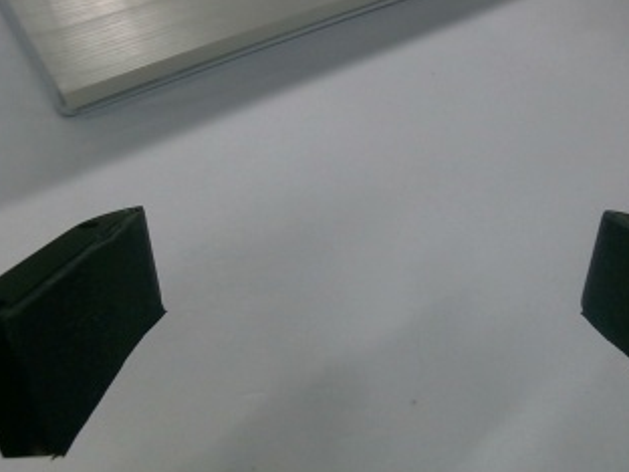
more distant of the spot at pixel [593, 154] / the spot at pixel [204, 333] = spot at pixel [593, 154]
estimated depth of the spot at pixel [454, 87] (centimeters) = 24.7
camera proximity the spot at pixel [277, 378] vs the spot at pixel [448, 83] = spot at pixel [277, 378]
Distance (the spot at pixel [277, 378], the spot at pixel [424, 428]) (centimeters) = 5.0
